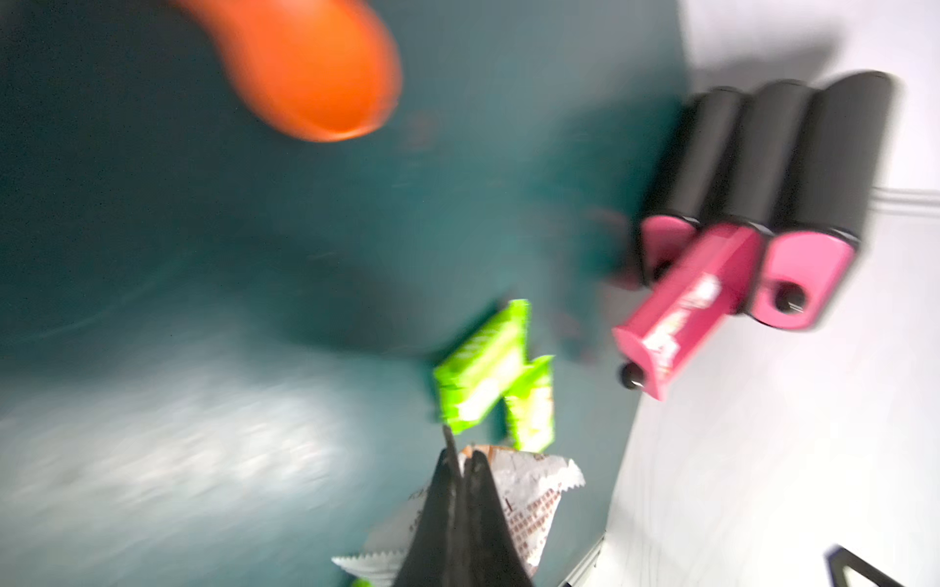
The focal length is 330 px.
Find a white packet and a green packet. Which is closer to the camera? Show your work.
White packet: pixel (533, 478), depth ≈ 10.1 cm
Green packet: pixel (475, 375), depth ≈ 19.7 cm
Comparison: 10.1 < 19.7
Closer: white packet
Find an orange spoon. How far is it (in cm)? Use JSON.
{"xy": [308, 54], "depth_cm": 9.8}
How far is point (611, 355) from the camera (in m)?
0.458
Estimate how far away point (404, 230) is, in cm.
15.5
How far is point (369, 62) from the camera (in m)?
0.109
